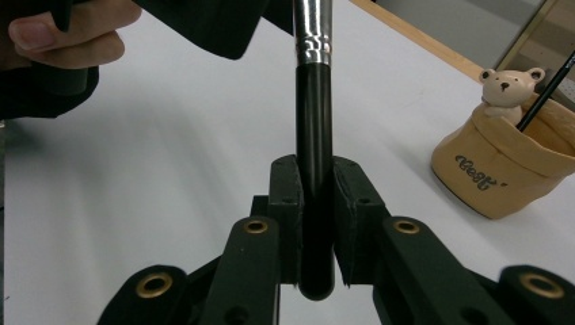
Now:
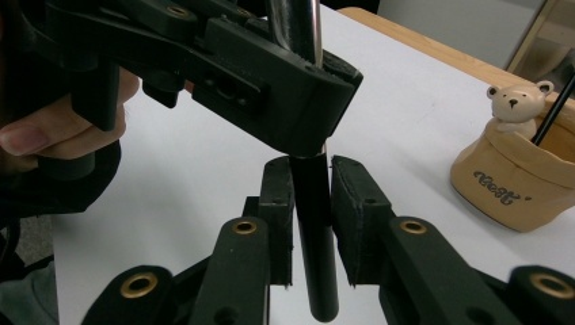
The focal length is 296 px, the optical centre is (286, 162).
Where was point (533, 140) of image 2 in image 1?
[518, 126]
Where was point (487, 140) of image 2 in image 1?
[473, 124]
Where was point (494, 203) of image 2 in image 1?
[470, 188]
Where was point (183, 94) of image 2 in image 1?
[168, 49]
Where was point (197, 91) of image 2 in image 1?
moved
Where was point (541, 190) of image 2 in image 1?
[518, 176]
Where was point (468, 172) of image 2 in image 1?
[450, 156]
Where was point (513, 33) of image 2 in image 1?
[499, 45]
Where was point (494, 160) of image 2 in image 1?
[477, 144]
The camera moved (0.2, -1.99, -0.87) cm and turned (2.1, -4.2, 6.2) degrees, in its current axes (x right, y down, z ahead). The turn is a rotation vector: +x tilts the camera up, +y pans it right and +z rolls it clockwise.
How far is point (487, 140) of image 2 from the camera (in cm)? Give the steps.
Same point in image 1: (473, 124)
Lens distortion: small
Without the rotation = (473, 124) rotated by (-2.1, 4.2, -6.2) degrees = (499, 111)
Parallax in y = 111 - 140 = -29 px
Pixels from centre = 111 - 162 = -51 px
Depth = (focal length * move down - pixels from centre * move ahead) / parallax = (296 * (-1.99) - (-51) * (-0.87)) / (-29) = (-589.04 - 44.37) / (-29) = -633.41 / (-29) = 21.8 cm
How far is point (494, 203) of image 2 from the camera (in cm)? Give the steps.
Same point in image 1: (470, 188)
Lens distortion: small
Without the rotation = (470, 188) rotated by (-2.1, 4.2, -6.2) degrees = (505, 178)
Parallax in y = 178 - 203 = -25 px
Pixels from centre = 178 - 162 = 16 px
Depth = (focal length * move down - pixels from centre * move ahead) / parallax = (296 * (-1.99) - 16 * (-0.87)) / (-25) = (-589.04 - (-13.92)) / (-25) = -575.12 / (-25) = 23.0 cm
